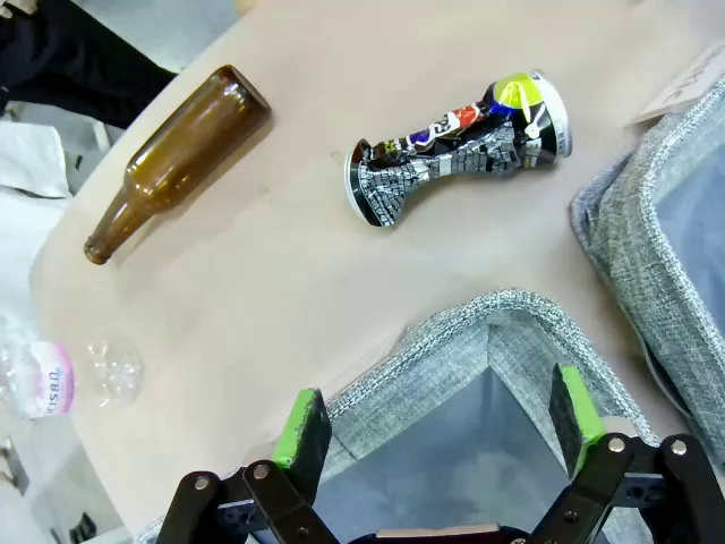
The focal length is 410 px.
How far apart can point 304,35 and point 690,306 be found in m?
0.321

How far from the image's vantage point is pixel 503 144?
0.196 meters

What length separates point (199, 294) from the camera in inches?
11.60

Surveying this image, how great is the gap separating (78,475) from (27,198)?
172.3 centimetres

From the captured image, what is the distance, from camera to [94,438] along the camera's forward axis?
322 millimetres

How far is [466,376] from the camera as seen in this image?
8.78 inches

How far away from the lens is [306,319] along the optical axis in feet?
0.876

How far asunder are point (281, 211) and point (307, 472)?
0.667ft

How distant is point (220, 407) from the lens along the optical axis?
0.281 metres

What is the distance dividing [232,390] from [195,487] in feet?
0.652

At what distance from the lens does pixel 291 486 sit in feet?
0.288

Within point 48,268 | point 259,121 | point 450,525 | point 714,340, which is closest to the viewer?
point 714,340

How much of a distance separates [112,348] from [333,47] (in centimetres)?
31.9

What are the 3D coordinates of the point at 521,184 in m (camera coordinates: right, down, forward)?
(0.097, -0.058, 0.235)

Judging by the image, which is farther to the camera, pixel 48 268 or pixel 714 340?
pixel 48 268

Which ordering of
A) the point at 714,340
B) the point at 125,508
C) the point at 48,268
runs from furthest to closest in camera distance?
the point at 48,268 → the point at 125,508 → the point at 714,340

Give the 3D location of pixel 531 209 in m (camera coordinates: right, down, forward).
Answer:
(0.102, -0.042, 0.232)

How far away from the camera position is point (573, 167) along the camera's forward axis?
226mm

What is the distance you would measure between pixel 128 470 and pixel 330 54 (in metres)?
0.399

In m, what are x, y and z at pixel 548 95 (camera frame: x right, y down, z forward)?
(0.094, -0.092, 0.179)

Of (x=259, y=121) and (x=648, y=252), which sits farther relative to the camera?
(x=259, y=121)

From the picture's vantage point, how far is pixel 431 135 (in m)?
0.218

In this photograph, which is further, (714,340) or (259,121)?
(259,121)
